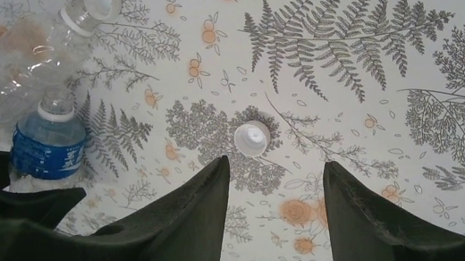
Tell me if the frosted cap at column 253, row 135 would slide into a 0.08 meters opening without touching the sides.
Yes.
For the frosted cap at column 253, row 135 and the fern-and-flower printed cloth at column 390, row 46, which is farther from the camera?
The frosted cap.
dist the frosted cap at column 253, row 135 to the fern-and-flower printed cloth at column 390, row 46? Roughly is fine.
0.14 meters.
